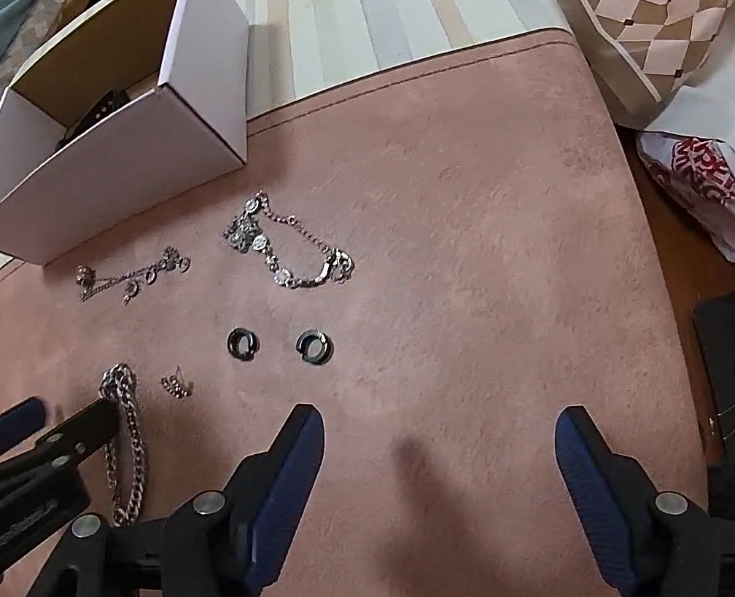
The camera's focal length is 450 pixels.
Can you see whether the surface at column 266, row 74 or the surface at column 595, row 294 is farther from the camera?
the surface at column 266, row 74
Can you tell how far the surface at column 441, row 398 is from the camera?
163 mm
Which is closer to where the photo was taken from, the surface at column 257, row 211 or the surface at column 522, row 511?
the surface at column 522, row 511
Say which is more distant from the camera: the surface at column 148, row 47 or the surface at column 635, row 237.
the surface at column 148, row 47
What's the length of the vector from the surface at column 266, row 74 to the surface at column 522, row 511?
248 mm
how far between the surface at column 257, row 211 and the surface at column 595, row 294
152 mm
